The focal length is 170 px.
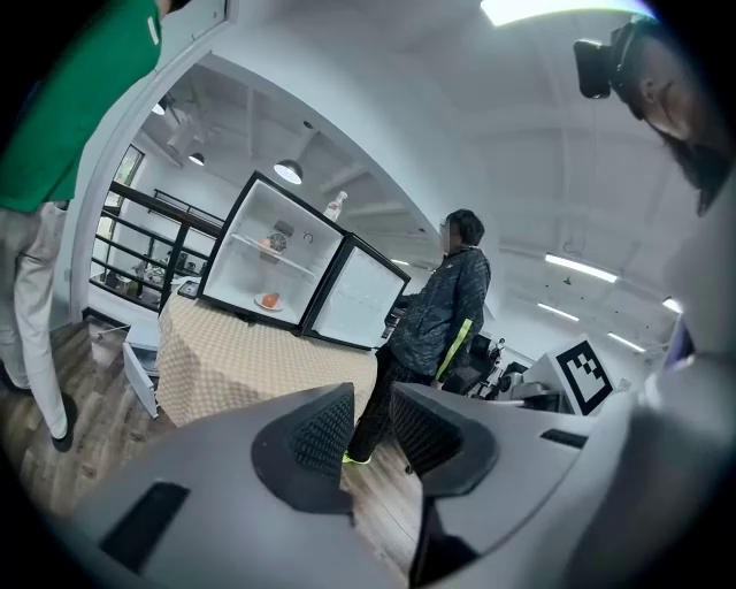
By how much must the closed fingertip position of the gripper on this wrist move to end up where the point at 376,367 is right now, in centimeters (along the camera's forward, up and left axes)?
(68.2, -28.8, -2.5)

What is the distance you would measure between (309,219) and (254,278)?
1.251 ft

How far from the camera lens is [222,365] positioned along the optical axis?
335mm

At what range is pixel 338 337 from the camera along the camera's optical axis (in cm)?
74.5

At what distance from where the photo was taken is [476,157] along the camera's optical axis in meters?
1.821

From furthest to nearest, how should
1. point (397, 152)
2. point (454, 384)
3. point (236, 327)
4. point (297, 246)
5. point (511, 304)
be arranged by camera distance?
point (511, 304) > point (397, 152) > point (454, 384) > point (297, 246) > point (236, 327)

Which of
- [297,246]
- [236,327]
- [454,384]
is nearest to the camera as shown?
[236,327]

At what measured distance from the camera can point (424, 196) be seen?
1833 millimetres

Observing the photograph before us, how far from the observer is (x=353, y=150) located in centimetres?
132.1

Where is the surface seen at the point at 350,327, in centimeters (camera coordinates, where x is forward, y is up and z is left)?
(77.5, -14.1, 8.9)

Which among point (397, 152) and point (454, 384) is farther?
point (397, 152)

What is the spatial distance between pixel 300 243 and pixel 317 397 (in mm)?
826

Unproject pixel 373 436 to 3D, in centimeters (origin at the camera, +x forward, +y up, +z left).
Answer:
(80.9, -78.1, -1.9)

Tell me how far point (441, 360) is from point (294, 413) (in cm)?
77.9

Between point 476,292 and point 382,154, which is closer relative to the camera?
point 476,292

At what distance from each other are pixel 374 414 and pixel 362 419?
8.5 cm

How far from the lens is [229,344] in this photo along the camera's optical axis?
1.363 ft

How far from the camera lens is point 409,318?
81.8 centimetres

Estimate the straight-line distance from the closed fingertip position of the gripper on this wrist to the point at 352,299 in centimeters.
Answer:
64.9

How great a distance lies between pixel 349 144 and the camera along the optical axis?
126.5 cm

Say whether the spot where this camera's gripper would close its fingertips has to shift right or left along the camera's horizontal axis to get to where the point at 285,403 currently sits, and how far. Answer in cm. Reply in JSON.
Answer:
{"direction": "left", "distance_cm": 5.0}

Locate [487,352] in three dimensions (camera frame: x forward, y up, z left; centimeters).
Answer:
(128.8, -48.6, -100.7)

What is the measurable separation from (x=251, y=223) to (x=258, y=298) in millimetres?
325

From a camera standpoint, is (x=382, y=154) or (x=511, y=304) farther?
(x=511, y=304)

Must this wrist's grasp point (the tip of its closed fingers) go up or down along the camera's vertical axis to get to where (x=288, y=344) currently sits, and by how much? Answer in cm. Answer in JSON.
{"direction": "down", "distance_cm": 12.8}

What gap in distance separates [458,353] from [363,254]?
581 millimetres

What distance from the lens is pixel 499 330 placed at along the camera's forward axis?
487.6 centimetres
